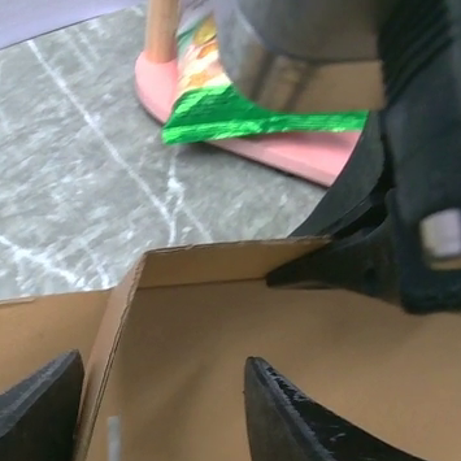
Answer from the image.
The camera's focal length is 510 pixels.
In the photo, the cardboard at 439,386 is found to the right of the gripper.
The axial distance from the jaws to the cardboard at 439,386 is 5 cm.
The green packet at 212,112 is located 34 cm from the end effector's fingertips.
